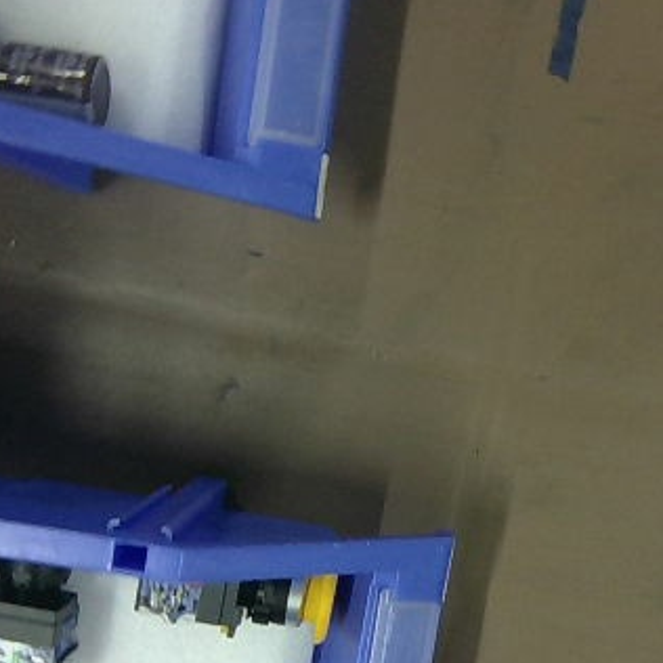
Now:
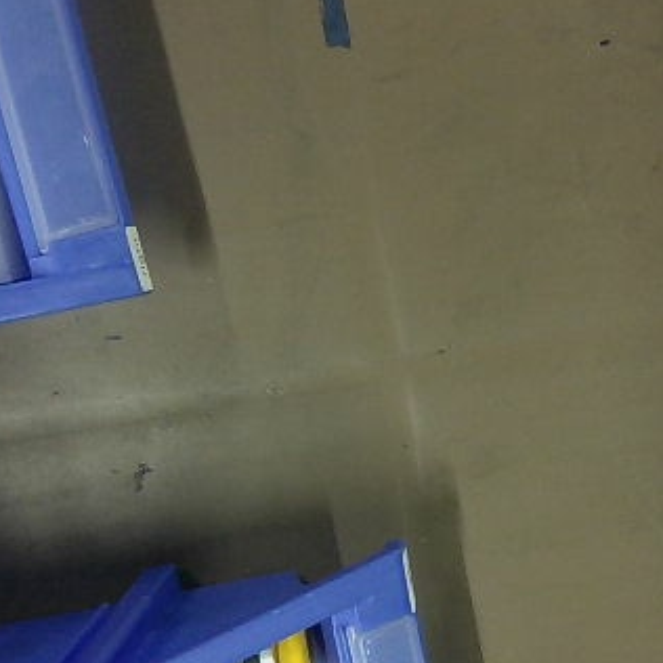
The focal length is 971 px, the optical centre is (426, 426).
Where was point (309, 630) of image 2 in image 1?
[343, 580]
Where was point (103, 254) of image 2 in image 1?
[298, 168]
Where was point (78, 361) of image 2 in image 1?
[214, 263]
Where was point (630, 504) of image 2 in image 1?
[659, 580]
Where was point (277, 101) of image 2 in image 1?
[485, 103]
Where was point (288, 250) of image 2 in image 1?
[442, 236]
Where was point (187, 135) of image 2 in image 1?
[394, 101]
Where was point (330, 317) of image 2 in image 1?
[456, 310]
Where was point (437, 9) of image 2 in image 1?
[654, 78]
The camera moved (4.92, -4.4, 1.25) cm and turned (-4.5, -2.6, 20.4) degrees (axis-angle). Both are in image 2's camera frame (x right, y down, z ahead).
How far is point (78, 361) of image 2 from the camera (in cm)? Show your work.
In image 1: (214, 263)
Lens distortion: small
Without the rotation = (214, 263) rotated by (4.5, 2.6, -20.4) degrees = (199, 264)
Shift in x = 199 - 78 = 121 px
Pixels from centre = 199 - 426 = -227 px
Depth = (focal length × move right - pixels from centre × move ahead) / shift = (971 × 4.92 - (-227) × 1.25) / 121 = (4777.32 - (-283.75)) / 121 = 5061.07 / 121 = 41.8 cm
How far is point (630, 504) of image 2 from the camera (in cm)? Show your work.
In image 1: (659, 580)
Lens distortion: small
Without the rotation = (659, 580) rotated by (4.5, 2.6, -20.4) degrees = (730, 407)
Shift in x = 730 - 630 = 100 px
Pixels from centre = 730 - 426 = 304 px
Depth = (focal length × move right - pixels from centre × move ahead) / shift = (971 × 4.92 - 304 × 1.25) / 100 = (4777.32 - 380) / 100 = 4397.32 / 100 = 44.0 cm
